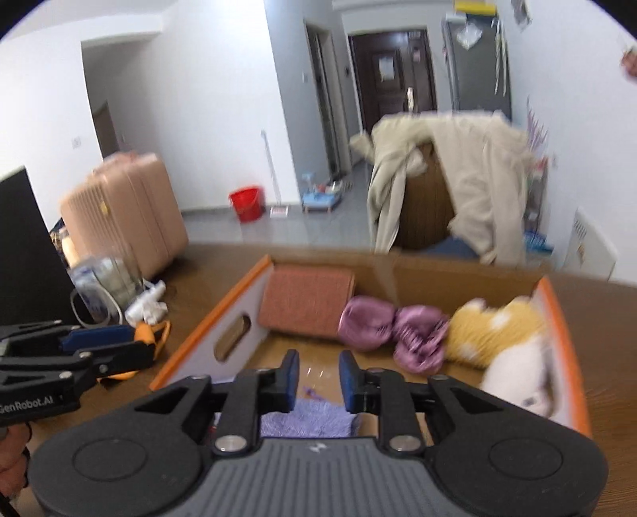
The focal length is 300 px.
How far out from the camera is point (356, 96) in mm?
3753

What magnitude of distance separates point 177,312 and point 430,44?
14.697 feet

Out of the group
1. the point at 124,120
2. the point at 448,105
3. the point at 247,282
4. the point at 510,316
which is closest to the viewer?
the point at 510,316

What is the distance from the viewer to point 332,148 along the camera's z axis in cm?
340.5

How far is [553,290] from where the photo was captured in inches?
12.79

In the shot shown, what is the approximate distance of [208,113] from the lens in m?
2.49

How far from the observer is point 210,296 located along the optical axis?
0.45 metres

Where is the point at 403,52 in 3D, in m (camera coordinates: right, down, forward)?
(1.168, -3.326, 3.073)

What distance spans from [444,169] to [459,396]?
875 mm

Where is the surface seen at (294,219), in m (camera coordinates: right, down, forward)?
(-0.244, -0.635, 2.697)

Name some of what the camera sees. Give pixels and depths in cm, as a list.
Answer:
- box [208,330]: 27.5 cm

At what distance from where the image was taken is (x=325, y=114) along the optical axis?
122.39 inches

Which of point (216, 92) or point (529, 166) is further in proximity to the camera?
point (216, 92)

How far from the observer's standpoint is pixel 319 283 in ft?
1.06

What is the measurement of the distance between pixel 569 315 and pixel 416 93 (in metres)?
4.34

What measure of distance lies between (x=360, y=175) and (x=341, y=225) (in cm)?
159.9

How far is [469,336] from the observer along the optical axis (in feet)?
0.80

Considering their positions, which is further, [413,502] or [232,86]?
[232,86]
